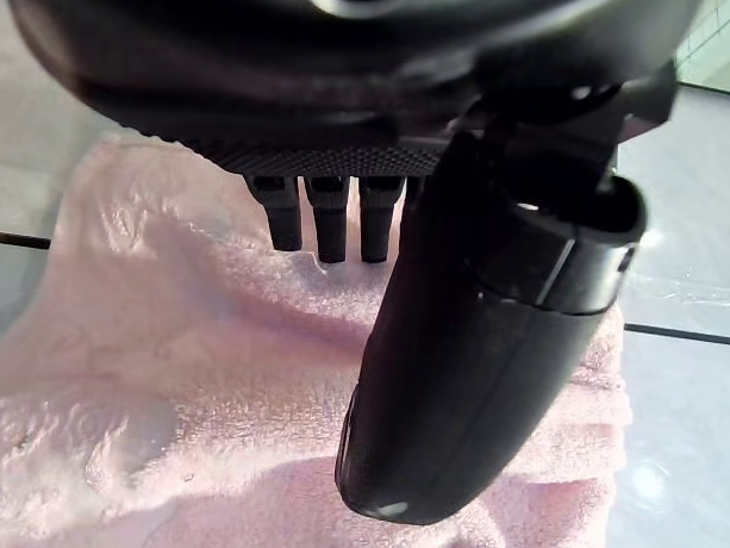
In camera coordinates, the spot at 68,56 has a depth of 5.0 centimetres.
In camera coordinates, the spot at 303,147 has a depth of 6.6 centimetres.
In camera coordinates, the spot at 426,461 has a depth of 6.4 centimetres.
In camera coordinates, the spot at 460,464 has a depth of 6.3 centimetres.
